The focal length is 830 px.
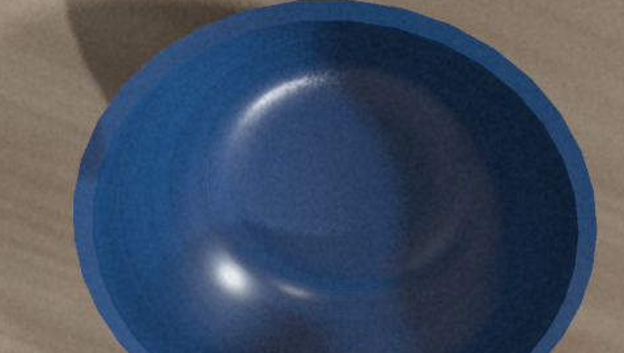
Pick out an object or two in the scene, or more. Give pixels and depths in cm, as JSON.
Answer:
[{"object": "bowl", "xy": [335, 221], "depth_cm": 16.1}]

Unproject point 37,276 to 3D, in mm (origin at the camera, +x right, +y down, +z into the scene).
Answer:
(-56, 20, 177)

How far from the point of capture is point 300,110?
0.494ft

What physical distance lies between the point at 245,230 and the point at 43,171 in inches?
1.57

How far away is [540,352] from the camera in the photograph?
14.3cm

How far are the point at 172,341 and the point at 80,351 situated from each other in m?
0.041

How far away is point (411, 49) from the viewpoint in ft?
0.439

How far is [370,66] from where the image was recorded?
0.470 ft

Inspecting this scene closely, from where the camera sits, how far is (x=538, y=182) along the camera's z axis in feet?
0.457

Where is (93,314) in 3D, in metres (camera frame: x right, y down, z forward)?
(-0.045, 0.029, 0.181)

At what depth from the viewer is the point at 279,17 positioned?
0.388 ft

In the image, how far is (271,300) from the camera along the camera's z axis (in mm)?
166

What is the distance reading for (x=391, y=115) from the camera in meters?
0.149
